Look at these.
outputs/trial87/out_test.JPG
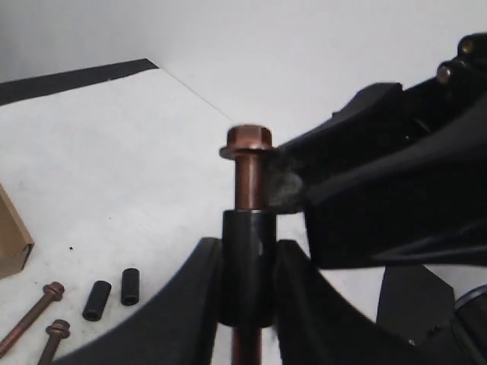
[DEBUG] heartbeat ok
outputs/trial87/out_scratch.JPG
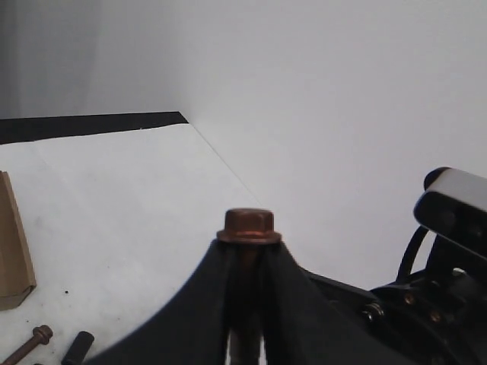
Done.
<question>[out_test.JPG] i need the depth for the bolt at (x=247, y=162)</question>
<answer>0.120 meters</answer>
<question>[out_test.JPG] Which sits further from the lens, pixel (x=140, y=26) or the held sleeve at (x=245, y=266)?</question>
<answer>Pixel (x=140, y=26)</answer>
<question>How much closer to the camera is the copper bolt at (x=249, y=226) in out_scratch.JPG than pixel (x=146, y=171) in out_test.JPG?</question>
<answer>0.435 meters</answer>
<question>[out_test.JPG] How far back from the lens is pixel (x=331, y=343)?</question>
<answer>0.065 meters</answer>
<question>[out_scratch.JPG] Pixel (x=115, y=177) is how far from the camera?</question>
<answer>0.598 meters</answer>
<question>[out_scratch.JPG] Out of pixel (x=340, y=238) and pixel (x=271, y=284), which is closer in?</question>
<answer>Pixel (x=271, y=284)</answer>
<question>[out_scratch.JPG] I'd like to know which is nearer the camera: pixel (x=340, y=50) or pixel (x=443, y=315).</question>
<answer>Pixel (x=443, y=315)</answer>
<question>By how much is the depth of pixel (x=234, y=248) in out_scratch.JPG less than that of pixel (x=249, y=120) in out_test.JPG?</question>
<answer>0.667 meters</answer>
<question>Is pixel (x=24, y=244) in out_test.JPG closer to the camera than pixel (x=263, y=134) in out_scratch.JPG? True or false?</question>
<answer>True</answer>
